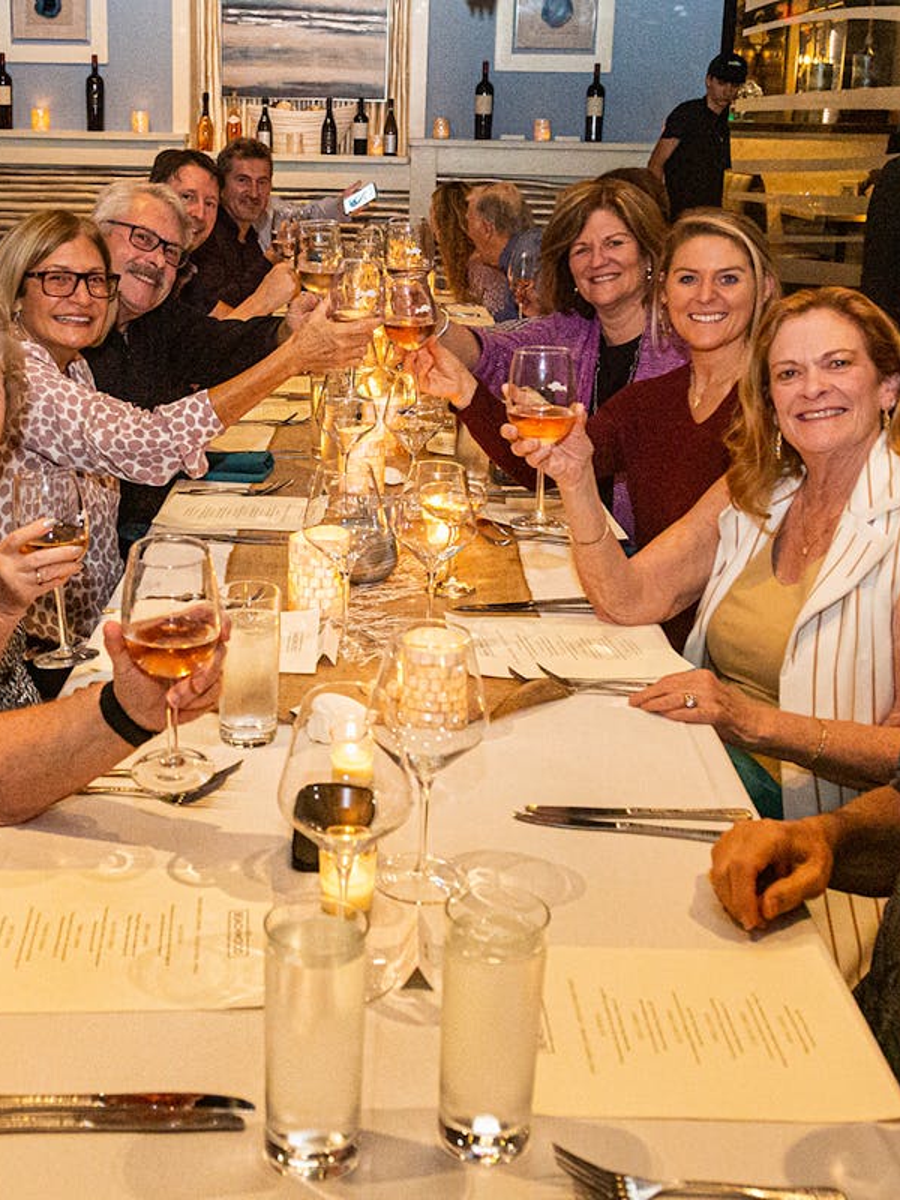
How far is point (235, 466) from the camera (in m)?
3.354
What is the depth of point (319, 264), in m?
3.967
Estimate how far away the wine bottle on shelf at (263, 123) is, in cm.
962.5
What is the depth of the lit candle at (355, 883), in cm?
125.7
